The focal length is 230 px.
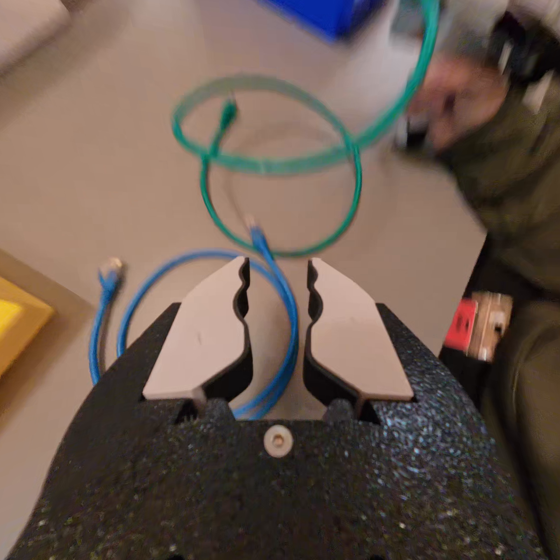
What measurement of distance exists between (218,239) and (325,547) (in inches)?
9.29

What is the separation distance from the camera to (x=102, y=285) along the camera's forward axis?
0.215 metres

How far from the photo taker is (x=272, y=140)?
28.0 cm

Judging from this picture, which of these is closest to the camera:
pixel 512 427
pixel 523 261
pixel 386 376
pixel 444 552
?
pixel 444 552

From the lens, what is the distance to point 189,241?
24.3cm

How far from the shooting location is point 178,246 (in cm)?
24.1

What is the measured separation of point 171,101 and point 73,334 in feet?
0.916

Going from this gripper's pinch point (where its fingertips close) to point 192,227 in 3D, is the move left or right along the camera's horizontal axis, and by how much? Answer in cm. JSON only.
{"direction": "left", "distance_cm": 9.1}

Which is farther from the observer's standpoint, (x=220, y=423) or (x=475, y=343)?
(x=475, y=343)

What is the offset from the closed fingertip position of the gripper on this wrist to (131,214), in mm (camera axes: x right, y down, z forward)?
(-154, -58, 102)

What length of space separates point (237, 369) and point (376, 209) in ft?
0.837

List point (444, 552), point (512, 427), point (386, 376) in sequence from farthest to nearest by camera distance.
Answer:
point (512, 427)
point (386, 376)
point (444, 552)

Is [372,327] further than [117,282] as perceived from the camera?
No

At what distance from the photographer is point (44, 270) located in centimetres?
22.5

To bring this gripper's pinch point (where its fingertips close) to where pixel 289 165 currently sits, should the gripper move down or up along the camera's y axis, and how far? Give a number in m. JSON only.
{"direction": "up", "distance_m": 0.119}

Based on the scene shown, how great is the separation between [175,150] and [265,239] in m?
0.149

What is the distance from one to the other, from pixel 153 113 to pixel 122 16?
16.6 centimetres

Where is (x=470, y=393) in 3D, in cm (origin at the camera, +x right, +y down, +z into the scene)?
(20.2, 12.0, 24.9)

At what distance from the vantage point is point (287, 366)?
0.215 m

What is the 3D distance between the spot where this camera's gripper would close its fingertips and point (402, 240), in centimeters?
18.1

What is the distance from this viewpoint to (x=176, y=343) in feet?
0.247

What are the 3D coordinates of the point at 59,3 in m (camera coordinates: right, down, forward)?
(-0.284, -0.355, 0.303)

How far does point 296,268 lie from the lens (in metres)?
0.243

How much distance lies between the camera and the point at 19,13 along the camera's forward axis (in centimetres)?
29.4

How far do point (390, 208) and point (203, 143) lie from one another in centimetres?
22.9

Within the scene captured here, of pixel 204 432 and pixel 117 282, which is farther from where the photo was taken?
pixel 117 282

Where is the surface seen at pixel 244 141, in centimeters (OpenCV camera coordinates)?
(-4.1, -16.3, 27.7)
